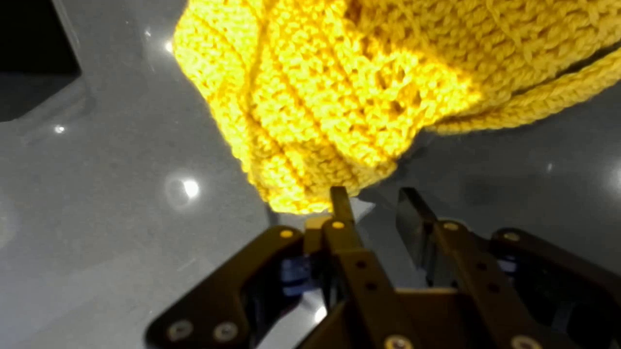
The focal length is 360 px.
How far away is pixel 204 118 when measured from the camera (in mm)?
236

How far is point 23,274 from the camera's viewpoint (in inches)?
14.06

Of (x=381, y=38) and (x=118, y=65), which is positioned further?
(x=118, y=65)

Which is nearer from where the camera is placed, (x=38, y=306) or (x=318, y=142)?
(x=318, y=142)

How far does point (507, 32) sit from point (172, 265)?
0.263 meters

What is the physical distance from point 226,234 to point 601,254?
0.705ft

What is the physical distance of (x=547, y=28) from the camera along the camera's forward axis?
5.40 inches

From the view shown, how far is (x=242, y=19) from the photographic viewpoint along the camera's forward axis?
0.176m

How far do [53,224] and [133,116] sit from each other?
0.150 metres

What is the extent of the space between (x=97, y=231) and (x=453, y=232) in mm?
292

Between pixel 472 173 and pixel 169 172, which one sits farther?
pixel 169 172

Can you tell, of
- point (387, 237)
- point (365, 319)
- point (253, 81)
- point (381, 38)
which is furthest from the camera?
point (387, 237)

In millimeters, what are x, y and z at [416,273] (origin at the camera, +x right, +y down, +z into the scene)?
(61, 57, 206)

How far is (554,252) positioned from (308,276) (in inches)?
3.07

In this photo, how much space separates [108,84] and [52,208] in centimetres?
13.9

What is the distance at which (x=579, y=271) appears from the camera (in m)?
0.102

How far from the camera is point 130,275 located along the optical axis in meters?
0.299

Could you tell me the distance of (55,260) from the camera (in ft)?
1.089

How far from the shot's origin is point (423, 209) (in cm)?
14.4

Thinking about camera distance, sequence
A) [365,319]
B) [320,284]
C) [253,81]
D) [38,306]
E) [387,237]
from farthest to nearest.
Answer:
[38,306] > [387,237] > [253,81] > [320,284] > [365,319]

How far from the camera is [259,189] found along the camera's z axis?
0.623 feet

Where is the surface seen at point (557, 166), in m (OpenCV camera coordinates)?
(0.117, -0.004, 0.169)

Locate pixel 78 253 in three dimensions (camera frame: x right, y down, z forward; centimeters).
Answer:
(-20.7, 7.0, 31.7)
